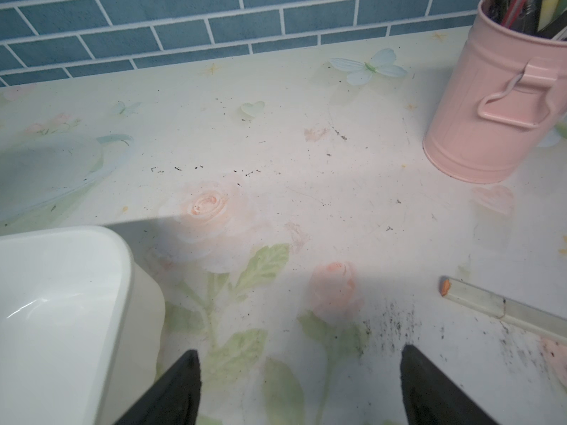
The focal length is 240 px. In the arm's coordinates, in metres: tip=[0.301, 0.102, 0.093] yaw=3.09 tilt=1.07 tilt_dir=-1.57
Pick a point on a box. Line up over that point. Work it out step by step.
Box: pixel (24, 312)
Spot straight below the gripper: (306, 374)
Offset right in the image ≈ -0.235 m
Offset up in the image ≈ 0.041 m
Image right, in the arm's axes = (cos(yaw), sin(yaw)) = (cos(3.09), sin(3.09)) = (-0.999, 0.052)
Image up, in the arm's axes = (-sin(yaw), cos(yaw)) = (-0.052, -0.999)
Move = offset right · image right + offset up · image up = -0.235 · (-0.999, 0.052) + 0.041 · (-0.052, -0.999) = (0.233, -0.053) m
Goal = tip + move = (0.301, 0.102) + (0.233, -0.053) = (0.534, 0.049) m
Distance to move = √(0.233² + (-0.053)²) = 0.239 m
Lined up before the move (within 0.02 m)? 0.239 ≥ 0.02, so no
